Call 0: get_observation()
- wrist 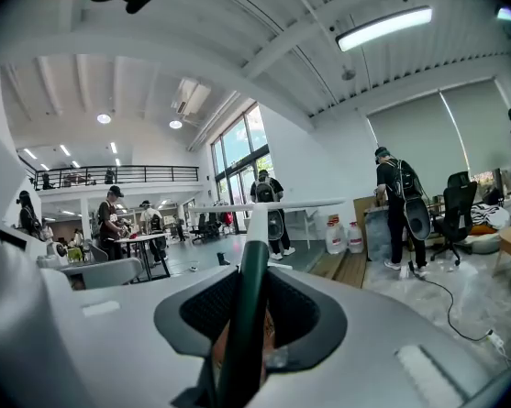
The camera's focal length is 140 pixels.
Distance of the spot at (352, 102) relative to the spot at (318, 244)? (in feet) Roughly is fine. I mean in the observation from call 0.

Looks like 9 feet.

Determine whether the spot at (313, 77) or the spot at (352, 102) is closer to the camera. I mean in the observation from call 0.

Closer: the spot at (313, 77)

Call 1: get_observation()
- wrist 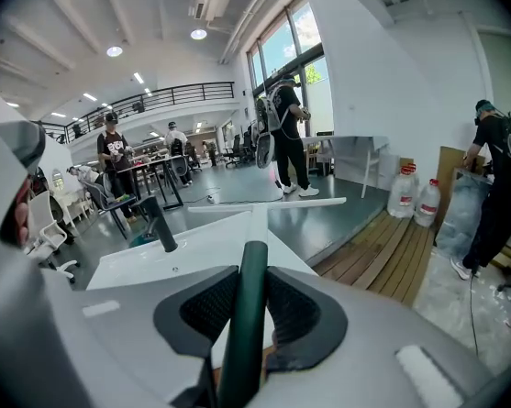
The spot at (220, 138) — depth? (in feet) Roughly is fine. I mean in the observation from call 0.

About 19 feet.

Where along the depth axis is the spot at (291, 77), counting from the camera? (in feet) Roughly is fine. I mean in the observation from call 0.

The camera is 5 feet from the spot at (291, 77).

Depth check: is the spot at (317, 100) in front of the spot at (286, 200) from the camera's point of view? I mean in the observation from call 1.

No.

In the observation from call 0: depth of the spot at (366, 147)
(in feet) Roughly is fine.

Looks like 7 feet.

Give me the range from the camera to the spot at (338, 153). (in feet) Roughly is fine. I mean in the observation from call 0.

Around 8 feet.

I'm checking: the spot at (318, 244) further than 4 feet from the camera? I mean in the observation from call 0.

Yes.

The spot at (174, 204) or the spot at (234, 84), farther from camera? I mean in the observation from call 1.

The spot at (234, 84) is more distant.

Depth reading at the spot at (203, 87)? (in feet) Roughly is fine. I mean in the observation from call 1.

It's roughly 15 feet from the lens.

